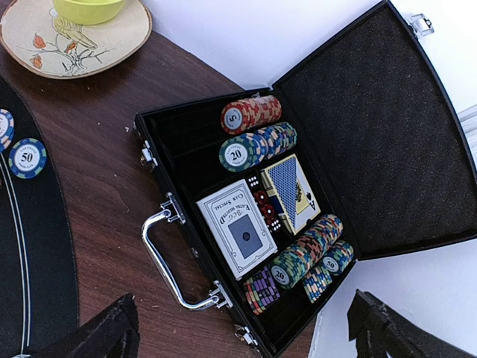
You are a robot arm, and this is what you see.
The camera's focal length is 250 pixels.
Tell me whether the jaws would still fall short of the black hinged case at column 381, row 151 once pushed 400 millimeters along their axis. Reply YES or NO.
NO

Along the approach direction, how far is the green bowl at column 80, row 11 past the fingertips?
about 7.8 inches

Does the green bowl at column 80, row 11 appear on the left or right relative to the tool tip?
left

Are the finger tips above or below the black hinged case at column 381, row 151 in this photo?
below

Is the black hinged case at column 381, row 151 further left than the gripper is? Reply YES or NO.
NO

